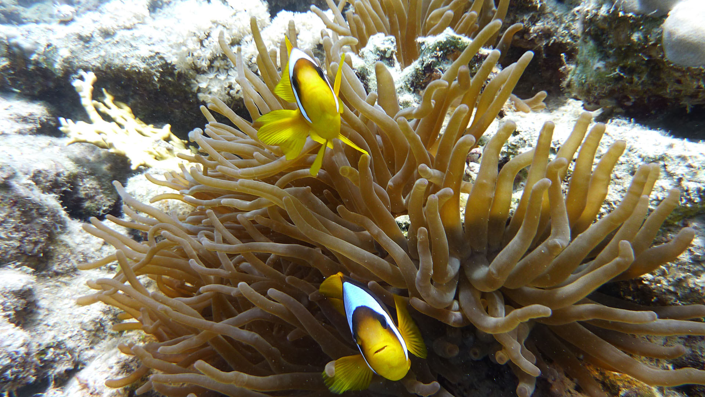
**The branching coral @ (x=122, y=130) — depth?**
341 millimeters

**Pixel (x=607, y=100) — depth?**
171 millimeters

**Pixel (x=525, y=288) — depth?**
114 millimeters

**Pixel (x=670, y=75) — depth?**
149 millimeters

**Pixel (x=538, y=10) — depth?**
208 millimeters

